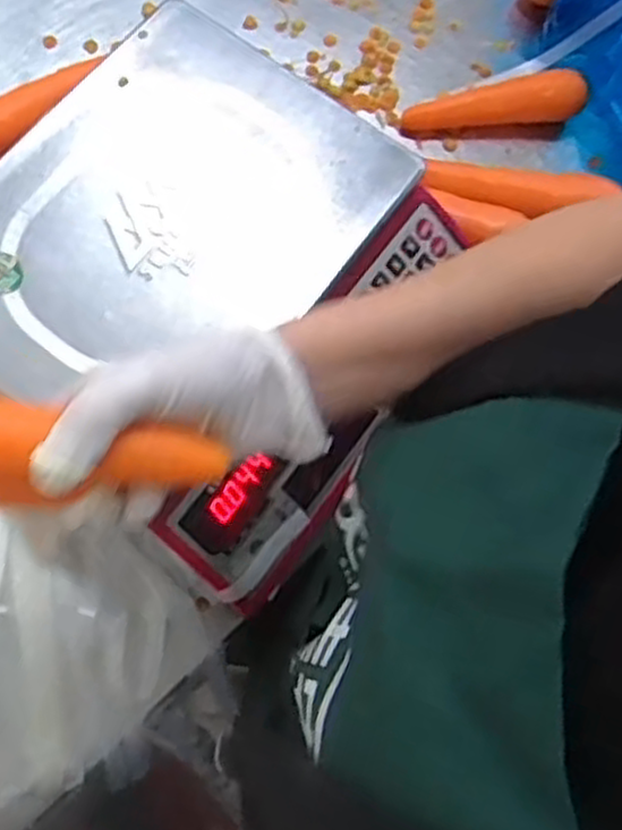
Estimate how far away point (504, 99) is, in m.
0.645
